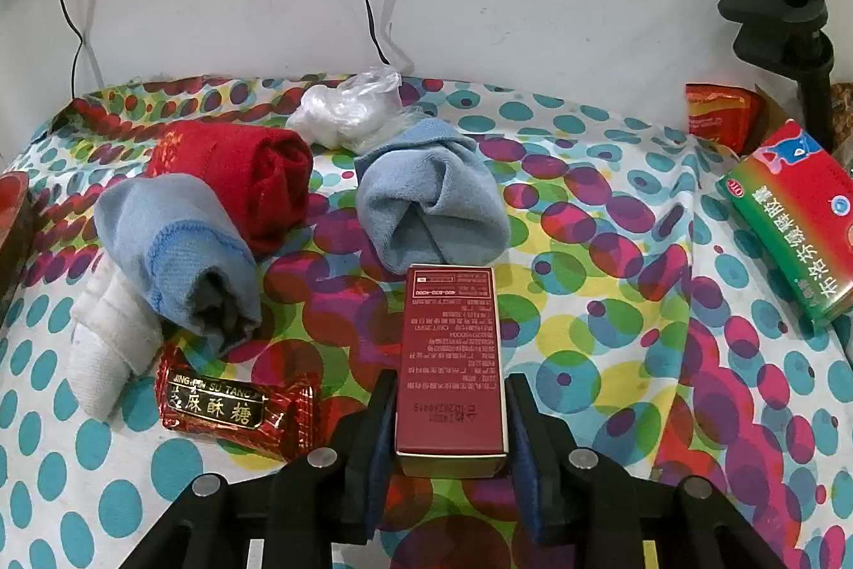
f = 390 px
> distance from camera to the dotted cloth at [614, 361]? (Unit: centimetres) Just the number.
13.8
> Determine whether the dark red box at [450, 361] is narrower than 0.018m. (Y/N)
N
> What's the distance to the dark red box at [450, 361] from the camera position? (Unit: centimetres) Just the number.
10.6
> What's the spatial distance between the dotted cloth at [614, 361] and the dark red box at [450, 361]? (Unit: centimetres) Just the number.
7.0
